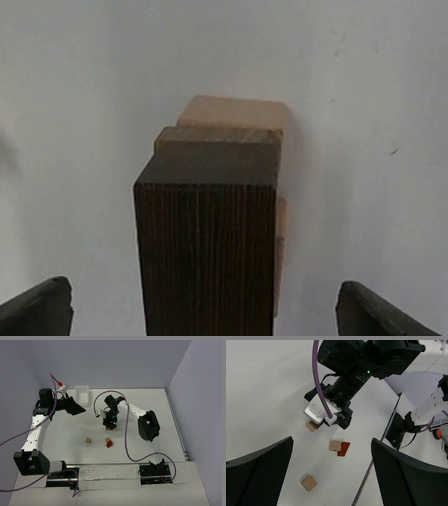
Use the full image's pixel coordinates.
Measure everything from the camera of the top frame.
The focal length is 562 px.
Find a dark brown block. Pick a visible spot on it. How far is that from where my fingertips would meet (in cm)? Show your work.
Where the fingertips would meet: at (202, 292), depth ≈ 14.9 cm
Dark brown block: at (208, 269), depth ≈ 12.3 cm
Ahead = object depth − fingertip depth = 12.3 − 14.9 = -2.6 cm
Right of the fingertips ≈ 0.2 cm
Down from the fingertips ≈ -0.8 cm
Straight-line distance = √(ahead² + right² + down²) = √((-2.6)² + 0.2² + (-0.8)²) = 2.7 cm
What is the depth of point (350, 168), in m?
0.184
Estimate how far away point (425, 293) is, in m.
0.201
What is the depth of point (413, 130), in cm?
17.6
